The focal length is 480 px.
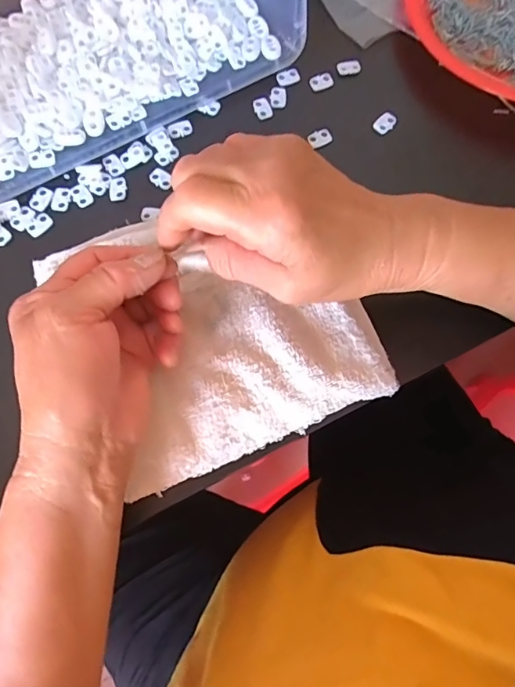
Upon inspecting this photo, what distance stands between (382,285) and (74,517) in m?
0.188

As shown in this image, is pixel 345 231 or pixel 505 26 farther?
pixel 505 26

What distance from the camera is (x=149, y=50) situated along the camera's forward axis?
0.375 meters

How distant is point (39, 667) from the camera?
0.214 metres

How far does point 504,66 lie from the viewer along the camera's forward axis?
0.386 m

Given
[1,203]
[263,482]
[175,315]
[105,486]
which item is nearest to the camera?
[105,486]

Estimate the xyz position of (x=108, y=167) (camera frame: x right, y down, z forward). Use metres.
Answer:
(-0.113, -0.134, 0.362)

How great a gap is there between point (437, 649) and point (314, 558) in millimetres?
104

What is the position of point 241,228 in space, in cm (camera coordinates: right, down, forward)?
(-0.7, -5.2, 21.7)

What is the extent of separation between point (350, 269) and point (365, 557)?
159 millimetres

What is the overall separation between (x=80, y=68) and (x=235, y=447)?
30.6 centimetres

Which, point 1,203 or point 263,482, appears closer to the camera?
point 1,203

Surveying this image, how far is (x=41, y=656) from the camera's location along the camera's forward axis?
0.704ft

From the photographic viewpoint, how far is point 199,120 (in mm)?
379

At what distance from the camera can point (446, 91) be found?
0.408m

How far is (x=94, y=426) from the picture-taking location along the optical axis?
22.5 centimetres

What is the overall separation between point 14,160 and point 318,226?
0.256m

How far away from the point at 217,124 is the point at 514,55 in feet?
0.813

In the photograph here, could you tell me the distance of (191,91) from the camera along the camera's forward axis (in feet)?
1.218

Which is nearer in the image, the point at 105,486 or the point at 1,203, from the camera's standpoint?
the point at 105,486

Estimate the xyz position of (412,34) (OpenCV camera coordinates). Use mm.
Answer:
(129, -258, 397)

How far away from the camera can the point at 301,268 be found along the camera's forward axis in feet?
0.721

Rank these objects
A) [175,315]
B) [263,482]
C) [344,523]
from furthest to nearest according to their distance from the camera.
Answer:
[263,482], [344,523], [175,315]
